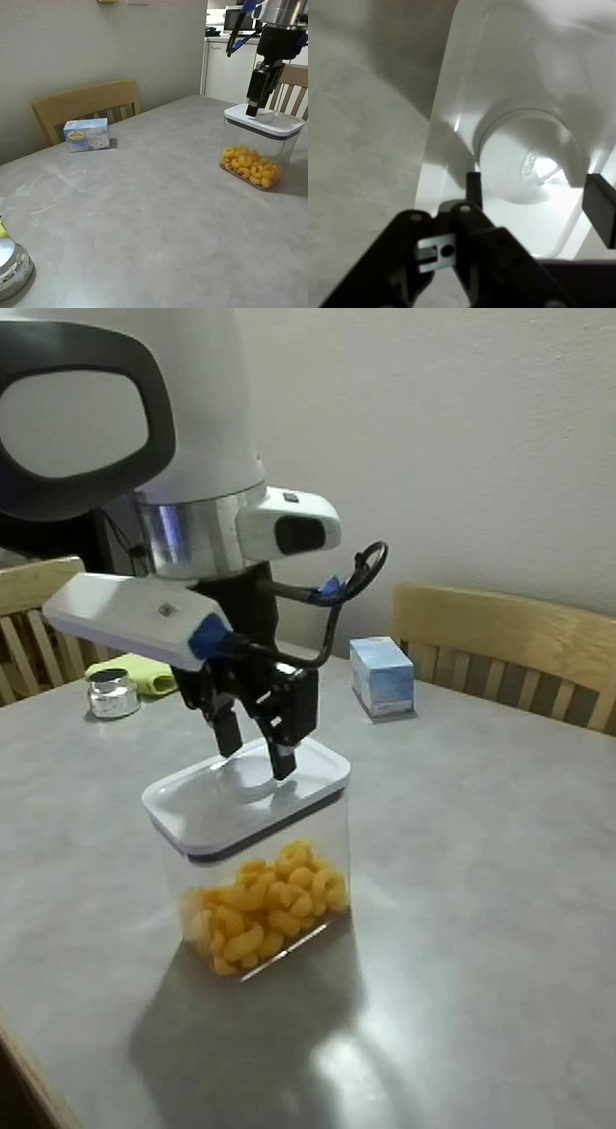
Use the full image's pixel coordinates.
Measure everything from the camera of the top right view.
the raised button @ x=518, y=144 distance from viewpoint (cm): 15.7
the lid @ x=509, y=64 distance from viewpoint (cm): 14.8
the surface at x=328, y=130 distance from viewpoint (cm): 34.9
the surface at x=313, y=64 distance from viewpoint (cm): 31.8
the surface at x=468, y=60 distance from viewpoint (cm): 15.0
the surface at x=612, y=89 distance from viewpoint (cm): 15.2
